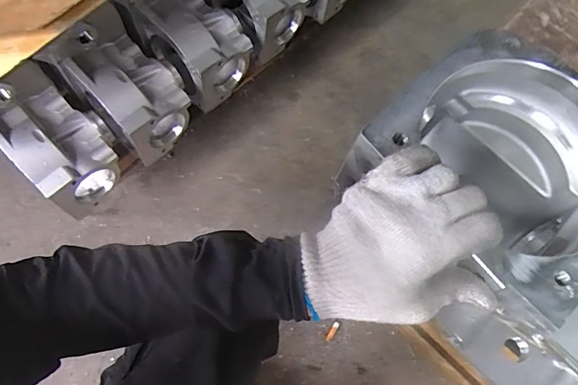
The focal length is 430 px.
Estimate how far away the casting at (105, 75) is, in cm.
76.5
